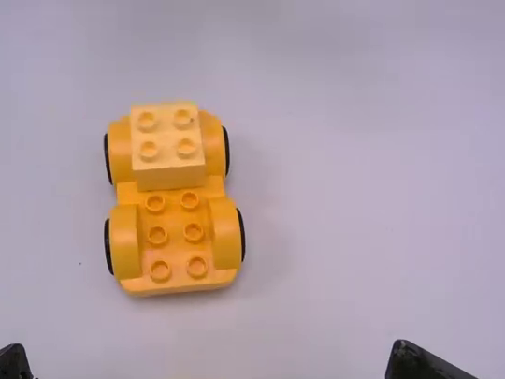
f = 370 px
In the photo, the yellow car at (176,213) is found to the left of the gripper.
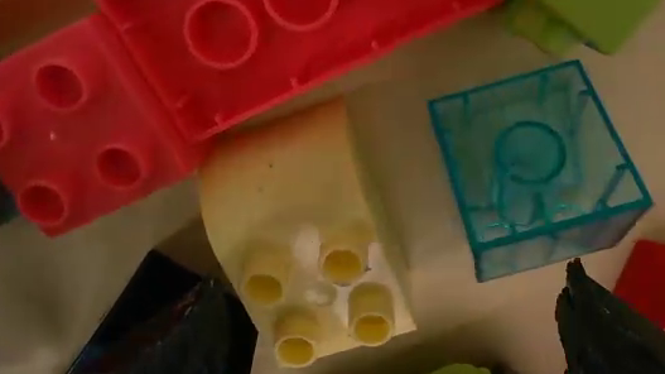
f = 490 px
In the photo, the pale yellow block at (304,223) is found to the left of the gripper.
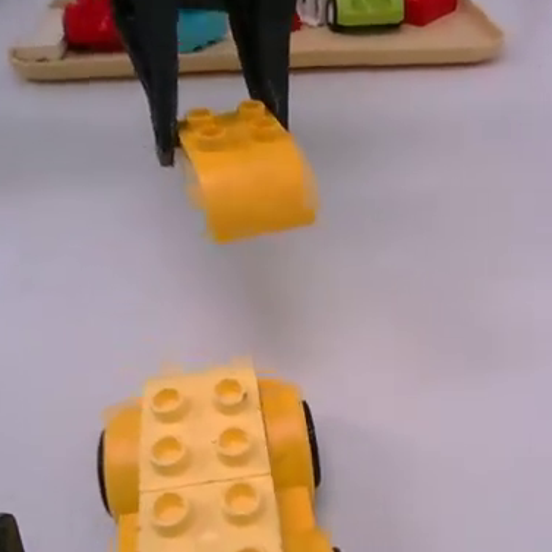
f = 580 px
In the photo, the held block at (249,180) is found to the left of the gripper.
